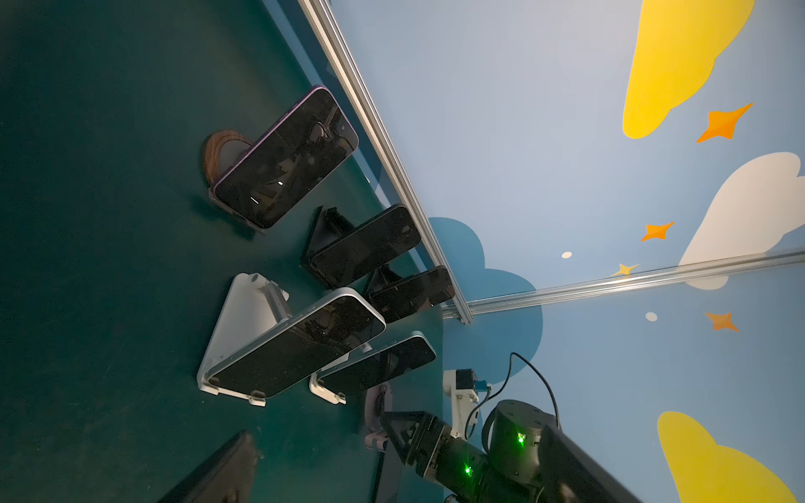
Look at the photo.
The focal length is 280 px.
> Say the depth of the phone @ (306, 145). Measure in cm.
26.9 cm.
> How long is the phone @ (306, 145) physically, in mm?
143 mm.
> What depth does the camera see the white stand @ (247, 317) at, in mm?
280 mm.
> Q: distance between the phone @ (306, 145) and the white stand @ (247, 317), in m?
0.167 m.
